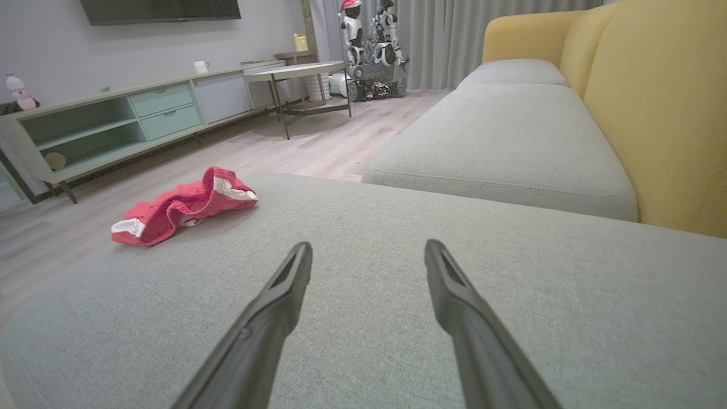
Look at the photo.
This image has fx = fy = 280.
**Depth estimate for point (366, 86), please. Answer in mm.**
About 3215 millimeters.

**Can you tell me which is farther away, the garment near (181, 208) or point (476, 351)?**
The garment near (181, 208).

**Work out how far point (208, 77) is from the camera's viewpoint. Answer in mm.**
About 2095 millimeters.

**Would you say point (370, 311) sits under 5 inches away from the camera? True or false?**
False.

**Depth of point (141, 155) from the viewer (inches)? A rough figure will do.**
About 88 inches.

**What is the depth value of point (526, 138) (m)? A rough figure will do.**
About 0.64 meters.

